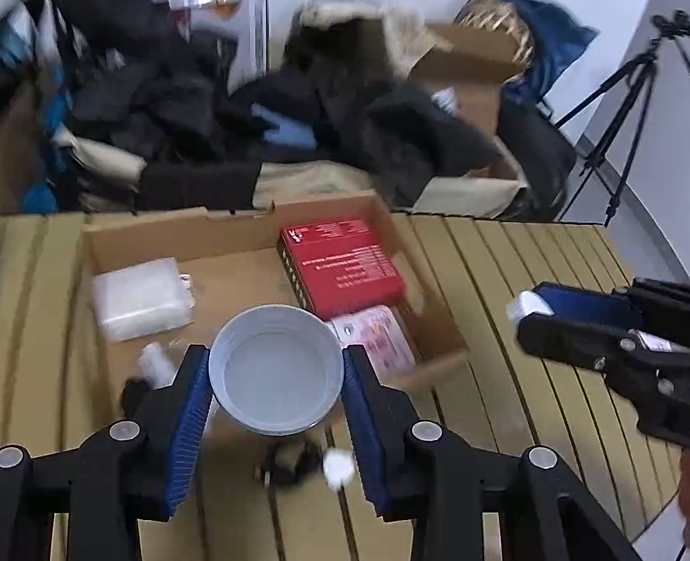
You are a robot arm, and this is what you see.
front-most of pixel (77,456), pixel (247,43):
pixel (77,456)
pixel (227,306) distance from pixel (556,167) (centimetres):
59.7
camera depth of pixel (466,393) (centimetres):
40.6
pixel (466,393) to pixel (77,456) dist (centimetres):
39.9
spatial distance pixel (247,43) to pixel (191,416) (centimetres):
80.7
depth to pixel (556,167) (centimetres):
62.5
